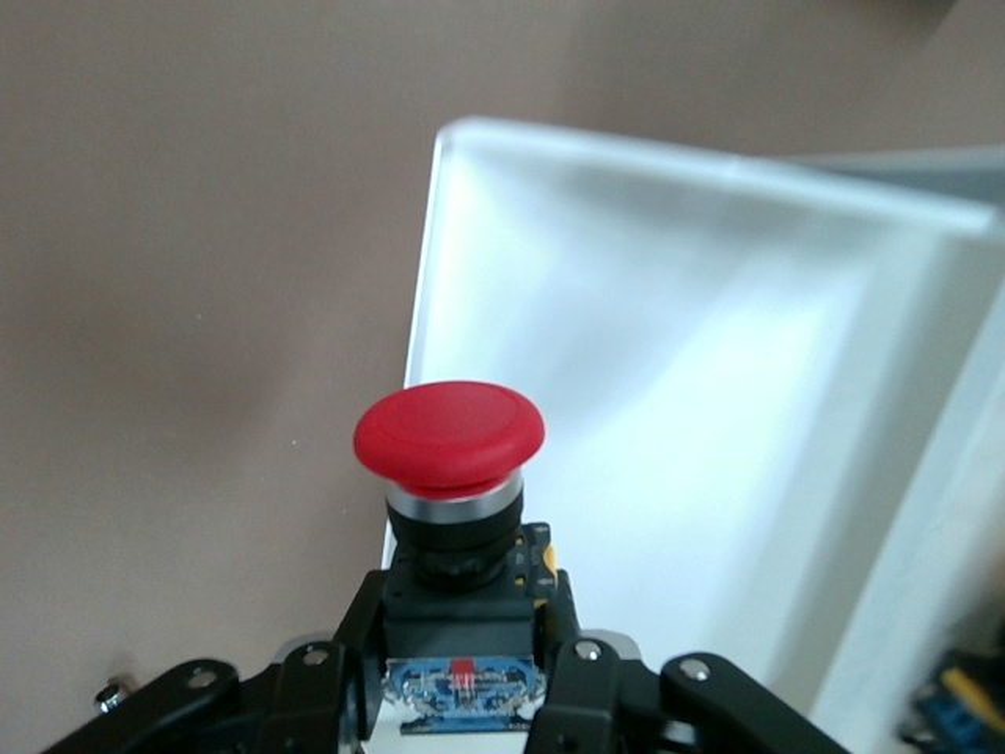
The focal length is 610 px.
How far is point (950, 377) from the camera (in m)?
0.261
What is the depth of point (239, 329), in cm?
36.1
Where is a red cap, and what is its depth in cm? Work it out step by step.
Position in the image: (448, 440)
Edge pixels: (354, 440), (542, 440)
Size in the image = 542 - 354 = 188 px
Real size ≈ 3.9 cm
Distance = focal length * real size / size in the image = 610 * 3.9 / 188 = 12.7 cm
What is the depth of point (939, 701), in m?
0.191
